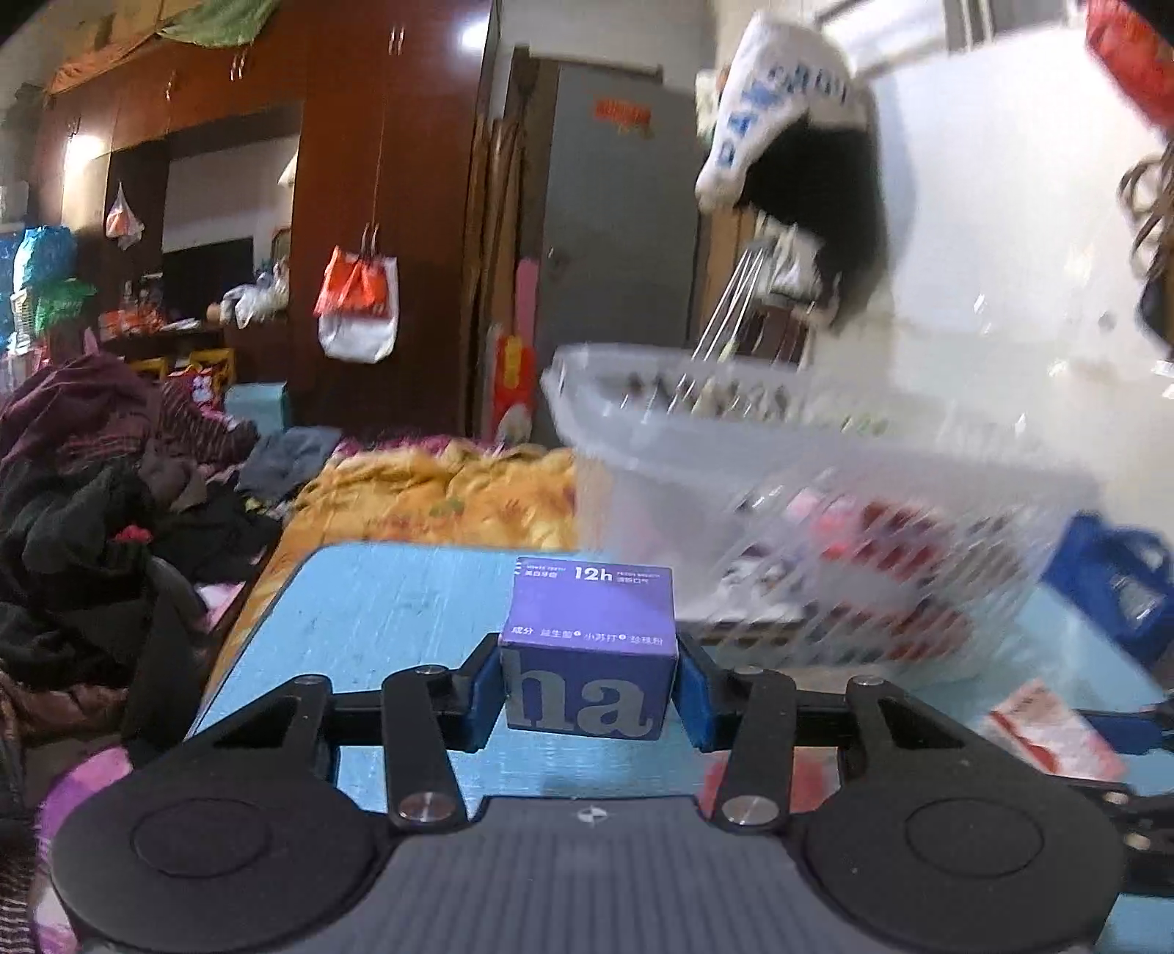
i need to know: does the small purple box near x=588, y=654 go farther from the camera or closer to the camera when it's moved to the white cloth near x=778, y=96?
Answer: farther
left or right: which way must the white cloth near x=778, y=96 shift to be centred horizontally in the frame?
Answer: left
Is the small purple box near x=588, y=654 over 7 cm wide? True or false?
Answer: False
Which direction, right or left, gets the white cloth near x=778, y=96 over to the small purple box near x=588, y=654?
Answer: left
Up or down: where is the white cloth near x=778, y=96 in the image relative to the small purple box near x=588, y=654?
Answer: up
